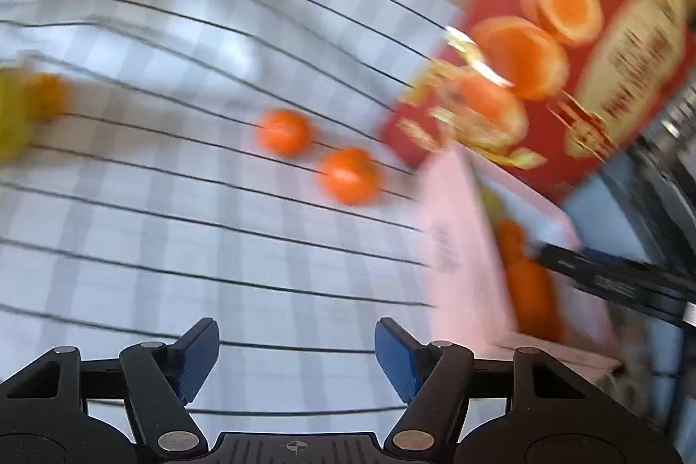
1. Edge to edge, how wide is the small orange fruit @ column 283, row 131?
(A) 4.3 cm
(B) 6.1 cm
A
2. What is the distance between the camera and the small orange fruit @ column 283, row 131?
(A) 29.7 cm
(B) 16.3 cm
A
